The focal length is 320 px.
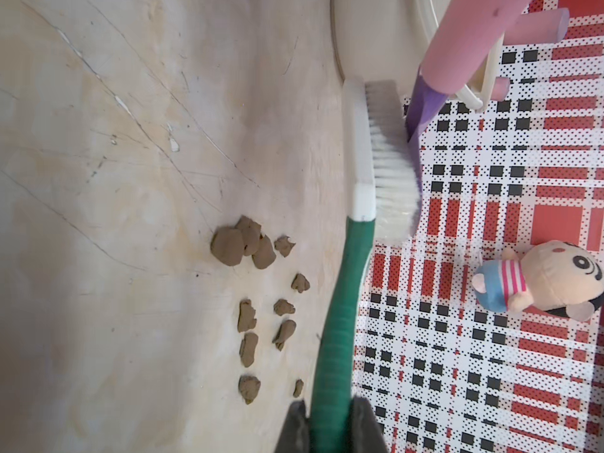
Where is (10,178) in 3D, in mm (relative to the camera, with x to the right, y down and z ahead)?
(-104, -16, 124)

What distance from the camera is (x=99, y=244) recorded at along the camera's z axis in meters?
0.154

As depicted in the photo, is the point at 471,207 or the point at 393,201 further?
the point at 471,207

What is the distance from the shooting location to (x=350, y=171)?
0.406 ft

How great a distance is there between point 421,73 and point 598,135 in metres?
0.595

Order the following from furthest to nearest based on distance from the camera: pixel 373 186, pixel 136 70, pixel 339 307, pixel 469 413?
1. pixel 469 413
2. pixel 136 70
3. pixel 373 186
4. pixel 339 307

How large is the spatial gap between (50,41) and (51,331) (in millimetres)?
106

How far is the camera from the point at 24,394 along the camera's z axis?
0.428 feet

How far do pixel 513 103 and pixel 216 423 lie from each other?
64.5cm

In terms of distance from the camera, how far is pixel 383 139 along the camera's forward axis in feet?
0.449

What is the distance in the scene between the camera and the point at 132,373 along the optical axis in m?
0.173

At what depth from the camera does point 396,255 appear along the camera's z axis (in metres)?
0.644

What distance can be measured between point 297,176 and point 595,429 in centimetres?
63.0

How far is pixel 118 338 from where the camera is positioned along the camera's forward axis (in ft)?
0.540

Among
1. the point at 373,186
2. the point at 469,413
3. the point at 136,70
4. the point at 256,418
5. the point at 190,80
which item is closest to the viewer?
the point at 373,186

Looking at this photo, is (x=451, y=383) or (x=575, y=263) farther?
(x=451, y=383)

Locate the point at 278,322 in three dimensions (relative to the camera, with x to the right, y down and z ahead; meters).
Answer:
(-0.022, 0.091, 0.324)

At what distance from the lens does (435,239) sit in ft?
2.006

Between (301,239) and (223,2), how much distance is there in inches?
8.27

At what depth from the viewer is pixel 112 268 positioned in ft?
0.527

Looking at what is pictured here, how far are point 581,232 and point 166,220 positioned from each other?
0.632m

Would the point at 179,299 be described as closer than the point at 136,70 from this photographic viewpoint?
No

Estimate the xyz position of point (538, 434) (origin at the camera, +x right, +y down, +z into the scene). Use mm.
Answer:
(420, 344, 514)
